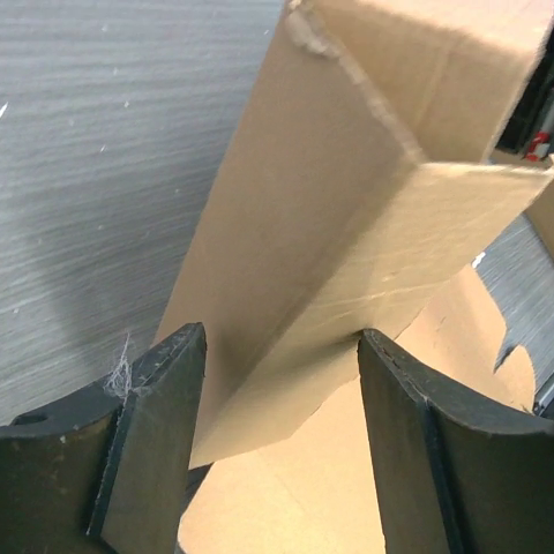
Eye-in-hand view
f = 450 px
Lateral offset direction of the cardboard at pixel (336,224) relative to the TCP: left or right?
right
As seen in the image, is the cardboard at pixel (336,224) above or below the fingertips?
above
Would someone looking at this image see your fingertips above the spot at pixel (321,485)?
yes
